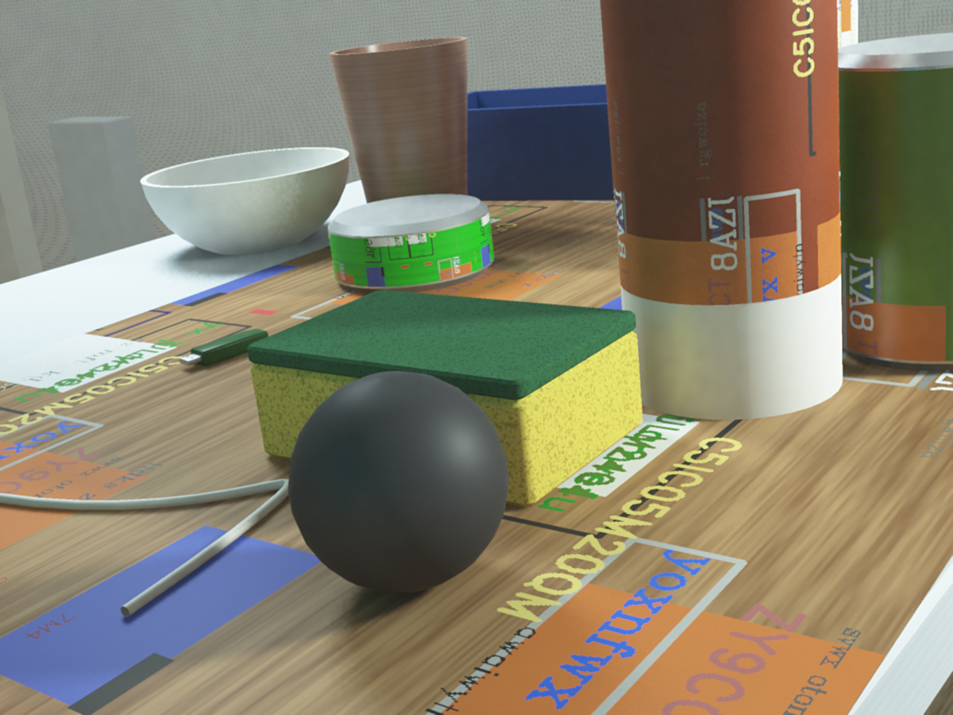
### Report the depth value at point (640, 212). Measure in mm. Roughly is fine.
approximately 398 mm

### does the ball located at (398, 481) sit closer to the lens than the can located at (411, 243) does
yes

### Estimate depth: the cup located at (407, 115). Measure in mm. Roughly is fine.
approximately 686 mm

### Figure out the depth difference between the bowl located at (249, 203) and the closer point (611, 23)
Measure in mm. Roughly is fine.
approximately 308 mm

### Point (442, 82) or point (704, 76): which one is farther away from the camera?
point (442, 82)

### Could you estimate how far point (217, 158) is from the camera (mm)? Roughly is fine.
approximately 802 mm

